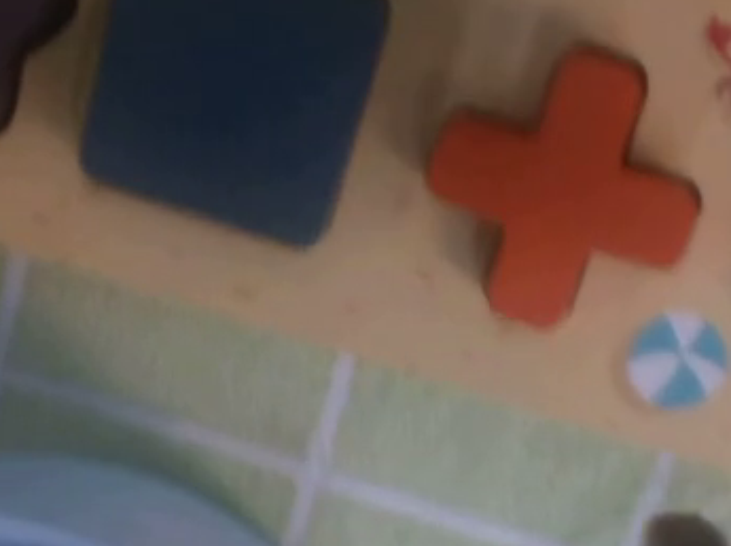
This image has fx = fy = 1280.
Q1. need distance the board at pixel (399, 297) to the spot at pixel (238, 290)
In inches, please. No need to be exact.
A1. 1 in

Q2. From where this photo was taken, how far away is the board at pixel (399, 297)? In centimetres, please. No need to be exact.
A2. 18 cm

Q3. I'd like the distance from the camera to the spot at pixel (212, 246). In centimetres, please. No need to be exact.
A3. 19 cm

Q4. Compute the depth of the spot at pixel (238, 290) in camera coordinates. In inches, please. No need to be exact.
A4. 7 in

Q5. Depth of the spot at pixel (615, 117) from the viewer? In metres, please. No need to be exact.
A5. 0.17 m

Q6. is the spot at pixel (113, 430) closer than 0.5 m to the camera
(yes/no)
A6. Yes

